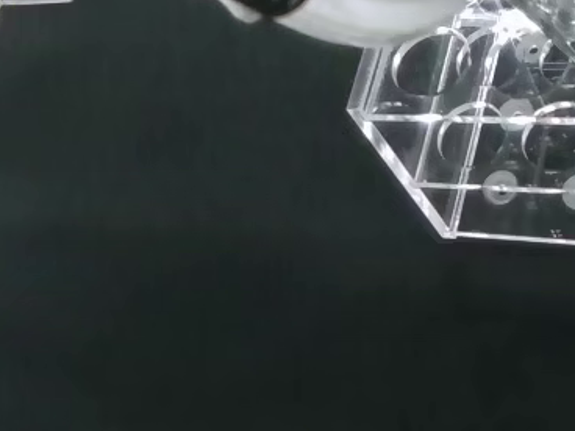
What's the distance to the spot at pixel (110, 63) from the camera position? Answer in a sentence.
I'd say 39.2 cm.
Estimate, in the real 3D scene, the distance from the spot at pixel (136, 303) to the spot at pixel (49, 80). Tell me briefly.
12.2 cm
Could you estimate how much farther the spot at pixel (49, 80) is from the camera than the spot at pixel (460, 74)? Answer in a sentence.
It's 13.5 cm deeper.
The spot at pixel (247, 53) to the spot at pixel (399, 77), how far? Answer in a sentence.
That's roughly 13.5 cm.
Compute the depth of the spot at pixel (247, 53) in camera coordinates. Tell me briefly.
Close to 35.8 cm.
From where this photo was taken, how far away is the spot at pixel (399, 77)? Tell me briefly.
Maybe 23.3 cm.
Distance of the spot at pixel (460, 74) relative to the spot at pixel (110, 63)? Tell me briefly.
17.2 cm or so.
